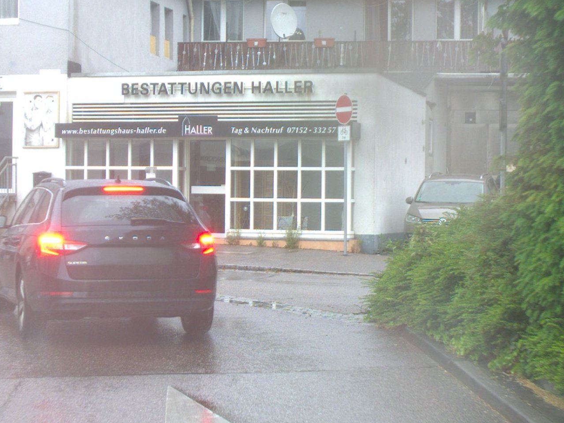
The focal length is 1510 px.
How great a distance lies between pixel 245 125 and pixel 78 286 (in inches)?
760

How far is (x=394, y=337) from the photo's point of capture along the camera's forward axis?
13.9m

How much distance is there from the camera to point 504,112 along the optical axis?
138 ft

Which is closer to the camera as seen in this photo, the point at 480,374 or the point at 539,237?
the point at 539,237

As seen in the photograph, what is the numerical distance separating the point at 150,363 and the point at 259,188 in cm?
2498

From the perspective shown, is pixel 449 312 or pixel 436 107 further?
pixel 436 107

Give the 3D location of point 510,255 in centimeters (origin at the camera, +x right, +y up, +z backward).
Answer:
(169, -32, -1123)

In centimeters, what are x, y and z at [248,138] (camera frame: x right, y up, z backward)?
(-72, 156, -3264)

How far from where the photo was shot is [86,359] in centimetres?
1274

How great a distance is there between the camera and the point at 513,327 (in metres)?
10.7

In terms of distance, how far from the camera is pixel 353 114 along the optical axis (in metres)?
30.4

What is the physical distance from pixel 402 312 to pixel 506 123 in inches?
1109

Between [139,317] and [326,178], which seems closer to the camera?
[139,317]

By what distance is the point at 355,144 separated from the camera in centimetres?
3236

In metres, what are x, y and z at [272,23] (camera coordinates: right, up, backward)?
(-0.28, 5.31, -42.77)

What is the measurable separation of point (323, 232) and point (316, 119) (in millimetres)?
2475

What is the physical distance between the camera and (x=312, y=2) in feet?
141

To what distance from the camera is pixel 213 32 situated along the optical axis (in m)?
43.0

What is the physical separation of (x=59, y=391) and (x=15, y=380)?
2.95 feet

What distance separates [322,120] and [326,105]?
1.04 m

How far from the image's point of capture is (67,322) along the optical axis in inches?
532

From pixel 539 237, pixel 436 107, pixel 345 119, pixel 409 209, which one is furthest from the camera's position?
pixel 436 107

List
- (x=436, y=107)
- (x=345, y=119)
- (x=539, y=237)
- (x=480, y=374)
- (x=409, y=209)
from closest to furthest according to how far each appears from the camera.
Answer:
(x=539, y=237) → (x=480, y=374) → (x=345, y=119) → (x=409, y=209) → (x=436, y=107)
